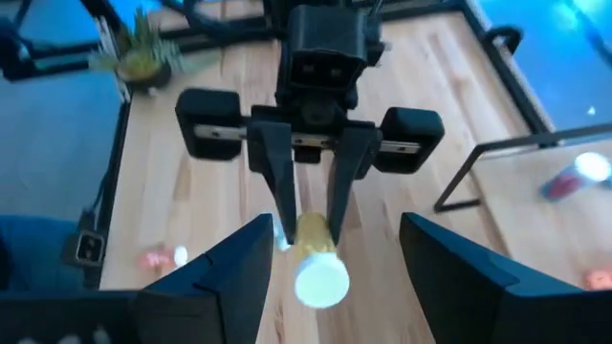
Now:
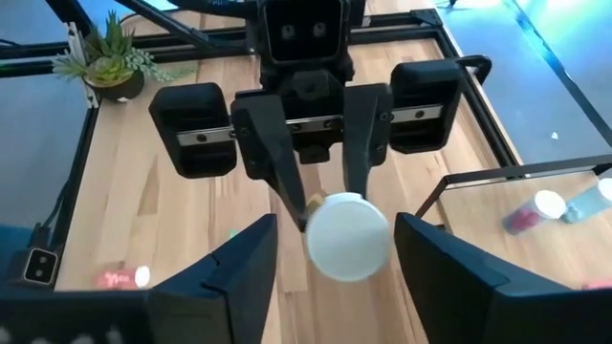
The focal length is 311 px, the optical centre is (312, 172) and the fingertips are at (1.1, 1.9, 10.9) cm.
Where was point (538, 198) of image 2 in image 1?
[579, 161]
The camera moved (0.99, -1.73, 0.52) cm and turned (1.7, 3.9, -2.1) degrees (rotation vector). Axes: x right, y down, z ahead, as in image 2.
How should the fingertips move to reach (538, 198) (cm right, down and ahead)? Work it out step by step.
In image 1: (579, 161)
Lens distortion: small
With the camera's turn undone = (579, 161) rotated by (-1.7, -3.9, 2.1) degrees = (544, 179)
Disparity in y = 179 - 198 = -19 px
Pixels from centre = 179 - 172 = 7 px
Depth = (focal length * move down - pixels from centre * move ahead) / disparity = (311 * (-1.73) - 7 * 0.52) / (-19) = (-538.03 - 3.64) / (-19) = -541.67 / (-19) = 28.5 cm
Right of the camera: about 21.0 cm
Down from the camera: about 2.4 cm
Offset = (right, down, depth) - fingertips = (21.0, 2.4, 28.5) - (1.1, 1.9, 10.9) = (19.9, 0.5, 17.6) cm
Between the fingers? no
